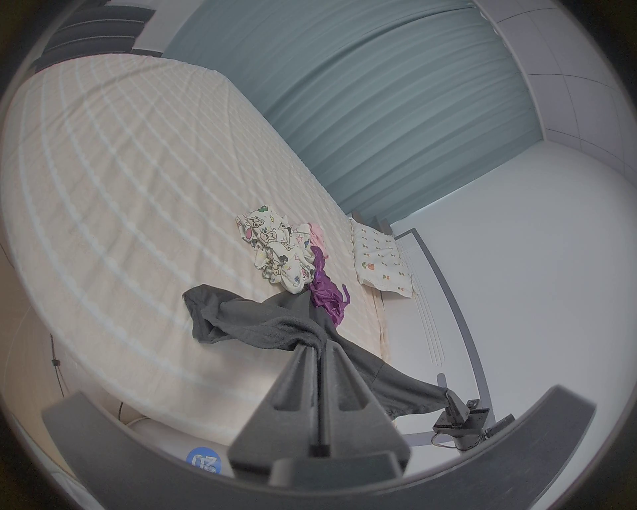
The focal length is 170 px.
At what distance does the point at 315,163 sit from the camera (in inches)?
59.01

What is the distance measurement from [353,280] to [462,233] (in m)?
0.927

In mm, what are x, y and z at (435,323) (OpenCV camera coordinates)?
(623, 363, 762)

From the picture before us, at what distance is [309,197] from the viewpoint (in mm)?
967

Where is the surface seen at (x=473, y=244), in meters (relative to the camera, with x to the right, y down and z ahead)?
(1.054, -0.070, 0.912)

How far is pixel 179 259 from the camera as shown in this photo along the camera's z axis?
28.7 centimetres

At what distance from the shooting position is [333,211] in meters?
1.216

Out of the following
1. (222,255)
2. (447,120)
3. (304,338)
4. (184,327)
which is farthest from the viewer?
(447,120)

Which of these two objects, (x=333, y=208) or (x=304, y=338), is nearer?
(x=304, y=338)

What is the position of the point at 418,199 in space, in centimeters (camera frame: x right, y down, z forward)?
(102.9, -56.1, 156.5)

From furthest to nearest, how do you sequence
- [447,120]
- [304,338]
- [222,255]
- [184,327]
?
[447,120]
[222,255]
[184,327]
[304,338]

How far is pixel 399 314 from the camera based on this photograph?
0.953m

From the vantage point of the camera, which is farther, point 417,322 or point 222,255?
point 417,322

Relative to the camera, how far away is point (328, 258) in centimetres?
80.7

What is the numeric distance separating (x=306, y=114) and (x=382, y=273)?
143.0 cm

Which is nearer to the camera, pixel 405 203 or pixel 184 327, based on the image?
pixel 184 327

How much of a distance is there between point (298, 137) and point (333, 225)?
3.168 feet

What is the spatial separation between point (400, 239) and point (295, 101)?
1.523 m

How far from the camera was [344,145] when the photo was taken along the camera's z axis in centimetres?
136.3

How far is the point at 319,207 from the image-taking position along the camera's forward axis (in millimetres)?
1032

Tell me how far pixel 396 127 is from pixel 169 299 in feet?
5.811

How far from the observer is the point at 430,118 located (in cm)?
106.6

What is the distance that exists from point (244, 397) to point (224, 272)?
10.57 inches
